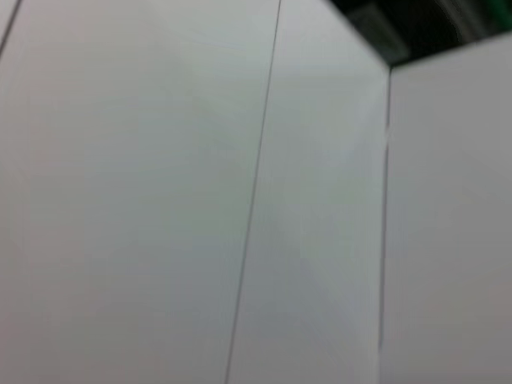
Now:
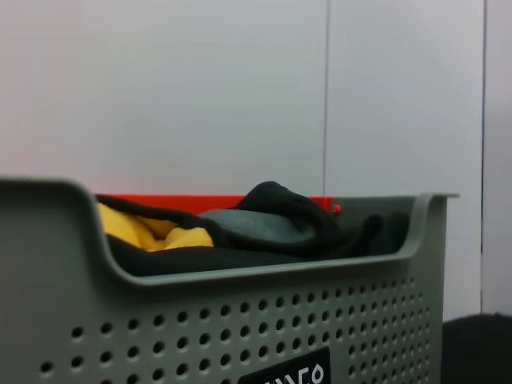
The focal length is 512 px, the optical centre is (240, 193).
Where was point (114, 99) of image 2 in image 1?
[25, 328]
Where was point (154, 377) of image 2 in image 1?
out of view
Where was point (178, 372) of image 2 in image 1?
out of view
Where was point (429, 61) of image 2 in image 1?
[328, 315]
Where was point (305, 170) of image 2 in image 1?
out of view
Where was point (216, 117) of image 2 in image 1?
[121, 352]
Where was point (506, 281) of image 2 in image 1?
out of view
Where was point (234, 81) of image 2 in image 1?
[145, 318]
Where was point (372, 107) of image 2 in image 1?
[273, 353]
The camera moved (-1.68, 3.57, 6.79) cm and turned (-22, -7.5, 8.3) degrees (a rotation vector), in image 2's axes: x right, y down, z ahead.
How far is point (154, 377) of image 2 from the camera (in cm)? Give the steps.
In image 1: out of view, so can't triangulate
Depth by eye ≈ 19.3 cm
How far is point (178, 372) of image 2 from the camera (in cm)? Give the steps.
In image 1: out of view, so can't triangulate
Depth by eye ≈ 19.9 cm
